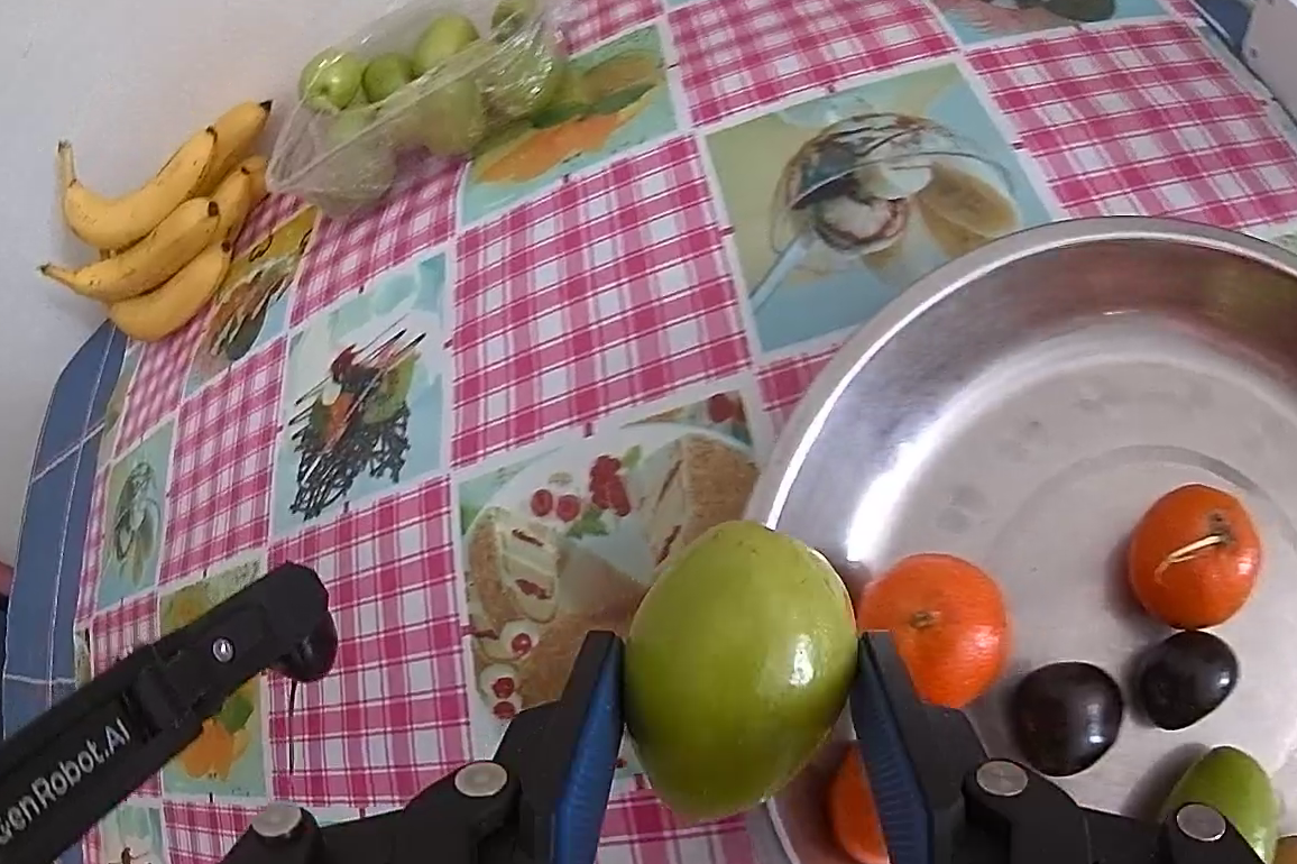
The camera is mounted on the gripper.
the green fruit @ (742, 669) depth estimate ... 10.2 centimeters
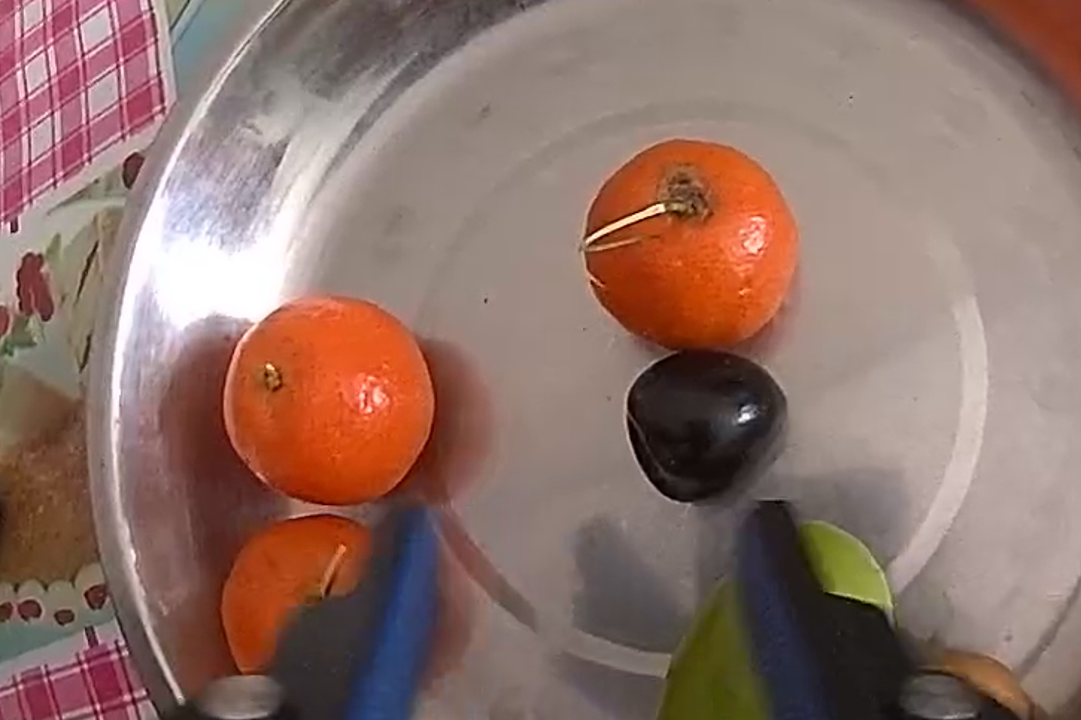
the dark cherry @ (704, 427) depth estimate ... 14.4 centimeters
